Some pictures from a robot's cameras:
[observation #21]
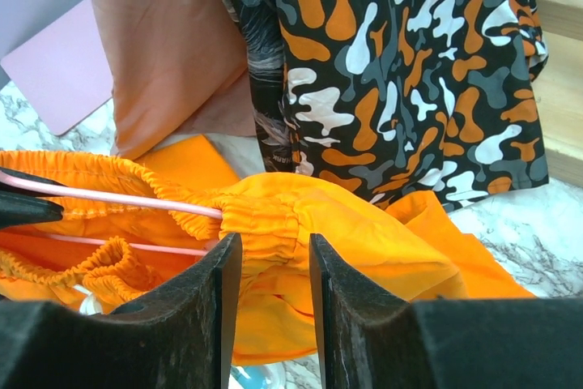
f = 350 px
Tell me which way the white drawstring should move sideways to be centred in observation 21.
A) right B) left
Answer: A) right
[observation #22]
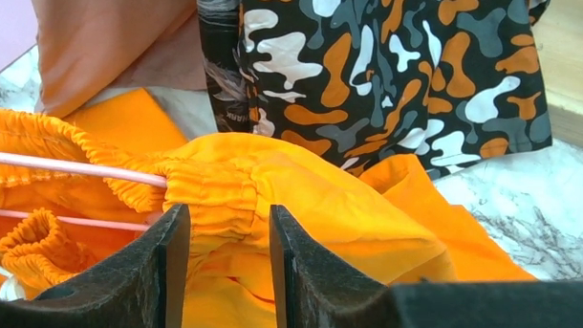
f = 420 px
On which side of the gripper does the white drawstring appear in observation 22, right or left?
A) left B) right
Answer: A) left
